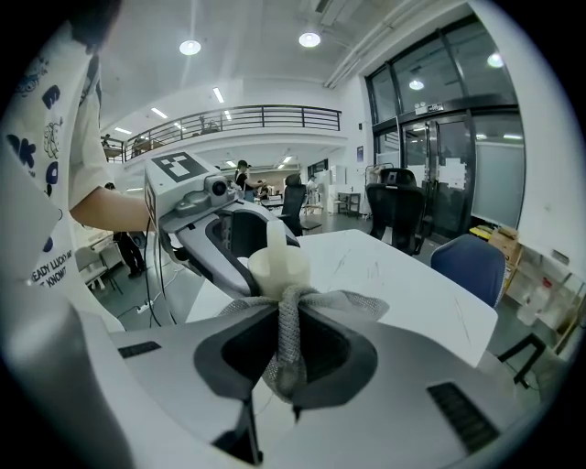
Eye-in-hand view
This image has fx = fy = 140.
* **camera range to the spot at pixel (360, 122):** 2.93 metres.
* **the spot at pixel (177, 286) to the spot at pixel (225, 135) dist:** 3.83 metres.
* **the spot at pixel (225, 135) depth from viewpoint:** 3.08 metres.
